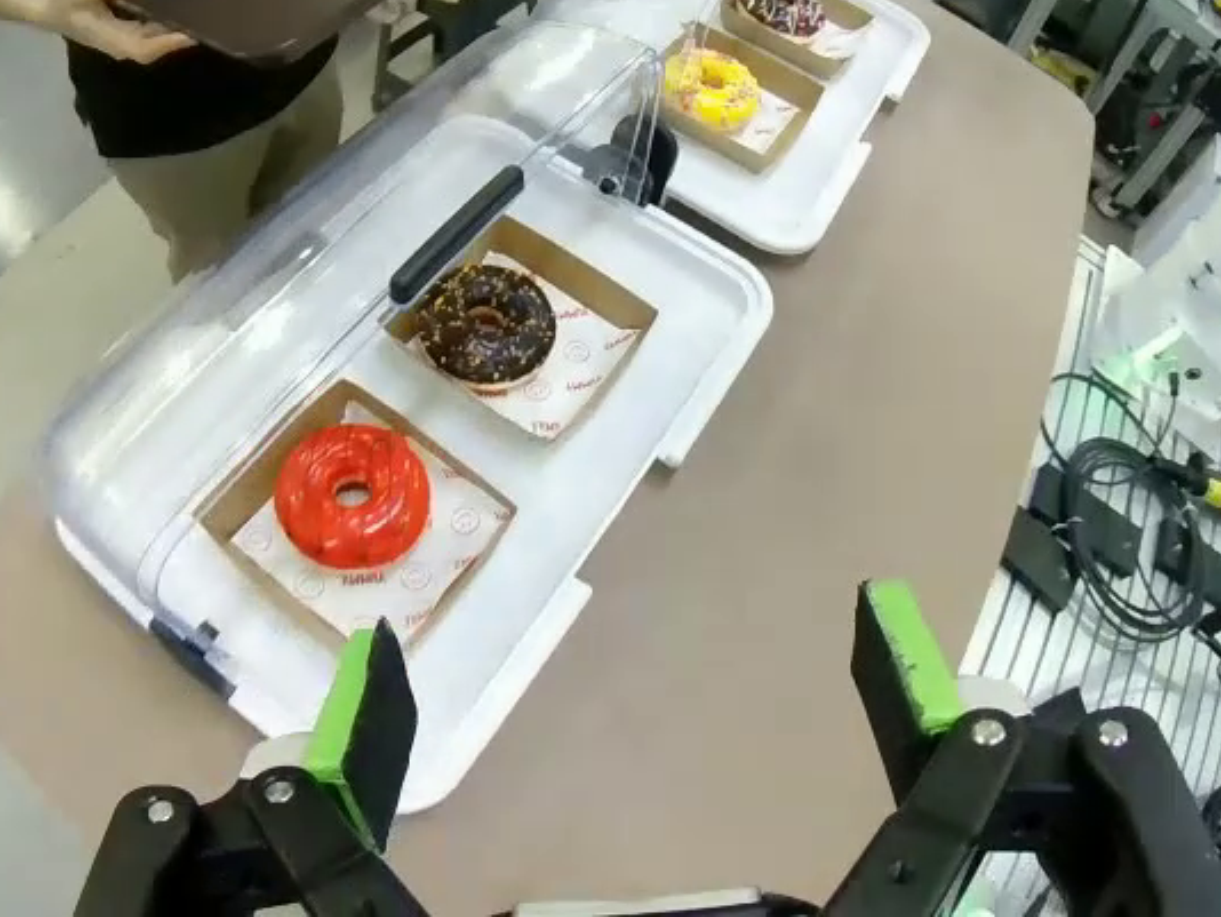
Shifting the red donut located at 339,533 onto where the chocolate donut located at 488,321 is means going, along the camera's axes, 8 centimetres right, 13 centimetres up and 10 centimetres forward.
the yellow sprinkled donut located at 705,81 is the destination; in depth from the camera, the white display tray located at 497,630 goes farther
Vertical direction in the photo, the yellow sprinkled donut located at 705,81 to the white display tray located at 497,630: down.
The horizontal direction the yellow sprinkled donut located at 705,81 must move in the image to reach the chocolate donut located at 488,321 is left.
